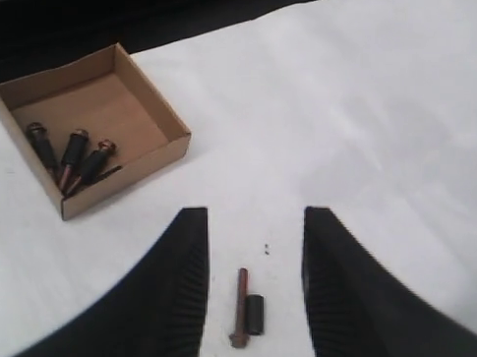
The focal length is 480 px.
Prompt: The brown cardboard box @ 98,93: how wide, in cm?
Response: 15.1cm

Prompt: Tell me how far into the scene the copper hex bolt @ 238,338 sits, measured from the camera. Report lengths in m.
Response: 0.451m

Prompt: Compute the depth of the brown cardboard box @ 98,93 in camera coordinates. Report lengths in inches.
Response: 22.7in

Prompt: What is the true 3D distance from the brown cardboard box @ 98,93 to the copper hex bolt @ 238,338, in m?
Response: 0.312m

